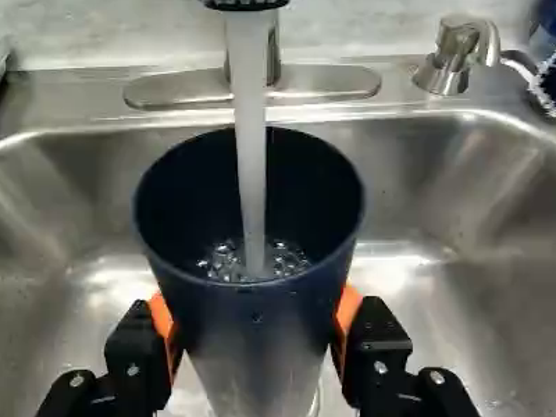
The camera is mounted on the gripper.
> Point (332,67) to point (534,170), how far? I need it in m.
0.216
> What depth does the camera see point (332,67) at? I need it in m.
0.362
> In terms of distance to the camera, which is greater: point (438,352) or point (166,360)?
point (438,352)
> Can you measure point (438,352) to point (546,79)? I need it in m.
0.298
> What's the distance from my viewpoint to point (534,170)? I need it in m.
0.325
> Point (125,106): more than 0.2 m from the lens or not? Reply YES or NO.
YES.
